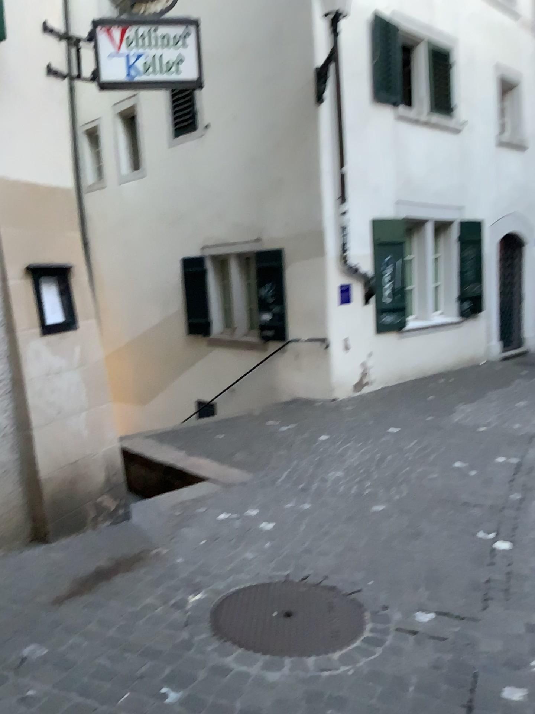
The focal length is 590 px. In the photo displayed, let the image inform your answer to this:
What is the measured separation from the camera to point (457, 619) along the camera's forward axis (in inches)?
106

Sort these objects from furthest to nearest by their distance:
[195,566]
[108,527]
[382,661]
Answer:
[108,527]
[195,566]
[382,661]

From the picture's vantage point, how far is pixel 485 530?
12.4ft

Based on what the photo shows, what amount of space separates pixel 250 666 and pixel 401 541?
1585 mm

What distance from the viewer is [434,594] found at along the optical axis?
2941 millimetres

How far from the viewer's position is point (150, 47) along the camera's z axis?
158 inches

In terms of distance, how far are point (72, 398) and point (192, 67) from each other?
243cm

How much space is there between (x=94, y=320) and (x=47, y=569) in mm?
1786

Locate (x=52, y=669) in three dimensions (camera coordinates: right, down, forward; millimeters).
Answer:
(-806, 1209, 2244)

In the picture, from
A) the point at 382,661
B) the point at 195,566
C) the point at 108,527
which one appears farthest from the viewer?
the point at 108,527

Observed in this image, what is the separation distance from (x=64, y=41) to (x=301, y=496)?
360 centimetres

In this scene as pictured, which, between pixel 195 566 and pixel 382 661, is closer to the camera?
pixel 382 661

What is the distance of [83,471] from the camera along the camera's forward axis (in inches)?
156

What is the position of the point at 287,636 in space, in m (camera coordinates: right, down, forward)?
(0.09, 1.22, 2.52)

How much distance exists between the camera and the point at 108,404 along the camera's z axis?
15.0 ft

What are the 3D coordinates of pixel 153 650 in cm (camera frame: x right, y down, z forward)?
(-46, 121, 239)

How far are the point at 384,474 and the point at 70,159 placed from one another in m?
3.45

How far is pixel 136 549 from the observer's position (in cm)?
354

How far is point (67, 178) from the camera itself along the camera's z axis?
408 cm

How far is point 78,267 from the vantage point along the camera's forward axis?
13.2 feet

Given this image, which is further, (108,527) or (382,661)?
(108,527)

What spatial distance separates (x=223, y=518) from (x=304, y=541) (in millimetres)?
736
